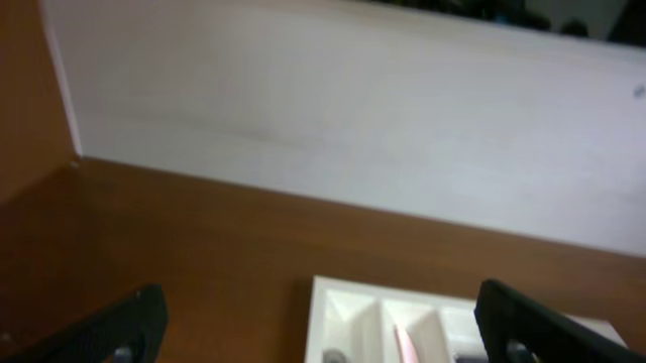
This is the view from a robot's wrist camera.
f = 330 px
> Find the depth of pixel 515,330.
Around 0.08 m
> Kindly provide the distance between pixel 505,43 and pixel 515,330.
Around 0.59 m
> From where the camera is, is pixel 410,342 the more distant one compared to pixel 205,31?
No
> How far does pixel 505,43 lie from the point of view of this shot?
Around 0.54 m
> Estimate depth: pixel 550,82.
Around 0.56 m
